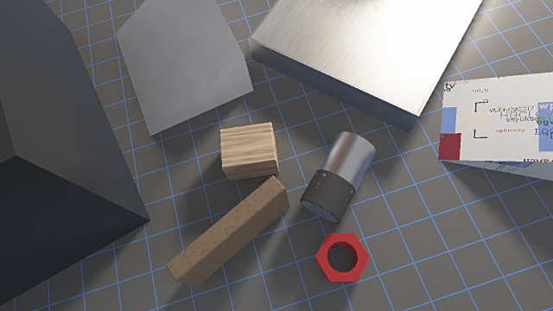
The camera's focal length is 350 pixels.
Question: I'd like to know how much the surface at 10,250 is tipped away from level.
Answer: about 90°

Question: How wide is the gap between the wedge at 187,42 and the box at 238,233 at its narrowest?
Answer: about 10.0 centimeters

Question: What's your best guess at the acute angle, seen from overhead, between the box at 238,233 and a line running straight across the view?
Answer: about 40°

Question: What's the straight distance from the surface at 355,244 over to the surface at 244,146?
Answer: about 10.8 centimeters

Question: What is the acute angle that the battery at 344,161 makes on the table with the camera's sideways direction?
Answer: about 59°

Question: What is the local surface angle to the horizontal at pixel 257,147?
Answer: about 0°

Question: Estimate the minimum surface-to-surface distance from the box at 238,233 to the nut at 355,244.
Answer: about 3.6 centimeters

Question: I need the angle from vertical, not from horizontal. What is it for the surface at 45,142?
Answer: about 0°

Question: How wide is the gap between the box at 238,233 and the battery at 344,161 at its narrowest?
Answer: about 0.8 centimeters

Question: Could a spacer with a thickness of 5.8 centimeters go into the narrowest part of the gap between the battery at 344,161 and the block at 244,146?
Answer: no

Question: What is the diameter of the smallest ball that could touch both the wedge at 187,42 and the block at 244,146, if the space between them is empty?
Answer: about 4.0 centimeters

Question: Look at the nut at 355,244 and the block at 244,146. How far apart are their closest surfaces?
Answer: about 6.3 centimeters

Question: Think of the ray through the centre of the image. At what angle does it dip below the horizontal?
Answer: about 67°

